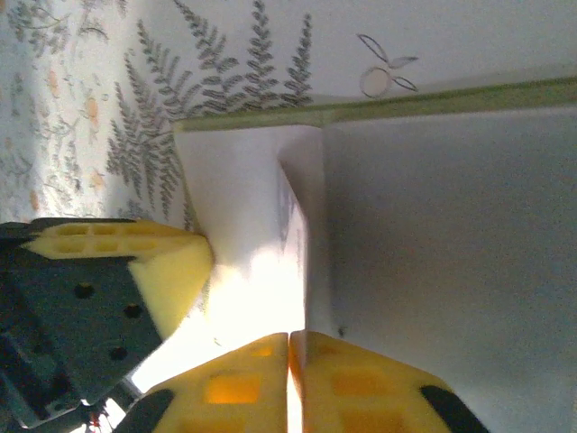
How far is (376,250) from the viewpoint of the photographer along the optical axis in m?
0.105

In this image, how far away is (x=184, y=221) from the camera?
168 millimetres

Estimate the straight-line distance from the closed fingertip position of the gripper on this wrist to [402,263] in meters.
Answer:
0.038

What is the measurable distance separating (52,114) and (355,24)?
0.241 meters

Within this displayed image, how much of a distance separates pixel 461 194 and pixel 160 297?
104 millimetres

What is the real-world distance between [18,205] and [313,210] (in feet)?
1.225

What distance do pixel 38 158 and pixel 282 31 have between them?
27.0cm

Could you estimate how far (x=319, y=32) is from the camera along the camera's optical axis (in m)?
0.102

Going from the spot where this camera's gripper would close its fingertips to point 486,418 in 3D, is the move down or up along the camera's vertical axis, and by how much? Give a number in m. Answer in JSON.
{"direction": "down", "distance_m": 0.019}

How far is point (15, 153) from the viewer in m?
0.324

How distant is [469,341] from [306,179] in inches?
2.59

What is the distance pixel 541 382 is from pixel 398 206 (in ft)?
0.178

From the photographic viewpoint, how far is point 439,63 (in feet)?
0.276

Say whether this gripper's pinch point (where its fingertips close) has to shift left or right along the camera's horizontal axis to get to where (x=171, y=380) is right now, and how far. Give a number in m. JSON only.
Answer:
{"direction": "left", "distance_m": 0.024}

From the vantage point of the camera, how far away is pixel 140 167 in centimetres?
18.4

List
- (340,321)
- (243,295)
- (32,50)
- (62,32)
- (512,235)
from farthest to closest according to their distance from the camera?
1. (32,50)
2. (62,32)
3. (243,295)
4. (340,321)
5. (512,235)

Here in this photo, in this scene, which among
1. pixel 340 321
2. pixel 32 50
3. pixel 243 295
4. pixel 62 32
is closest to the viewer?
pixel 340 321

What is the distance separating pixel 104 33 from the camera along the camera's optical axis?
179 millimetres

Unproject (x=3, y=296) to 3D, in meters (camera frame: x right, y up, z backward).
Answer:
(-0.090, -0.025, -0.108)

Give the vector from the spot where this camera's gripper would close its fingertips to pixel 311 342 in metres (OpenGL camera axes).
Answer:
(0.004, 0.006, 0.011)

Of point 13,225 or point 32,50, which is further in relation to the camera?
point 32,50

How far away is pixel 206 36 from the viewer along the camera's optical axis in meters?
0.132

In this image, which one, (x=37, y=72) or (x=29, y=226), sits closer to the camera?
(x=29, y=226)

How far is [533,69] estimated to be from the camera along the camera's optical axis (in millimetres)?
73

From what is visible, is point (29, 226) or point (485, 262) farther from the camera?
point (29, 226)

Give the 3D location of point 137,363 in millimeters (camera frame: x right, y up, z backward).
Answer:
(-57, -54, -129)

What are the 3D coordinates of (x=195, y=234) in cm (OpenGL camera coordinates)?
(-4.2, -0.8, -15.4)
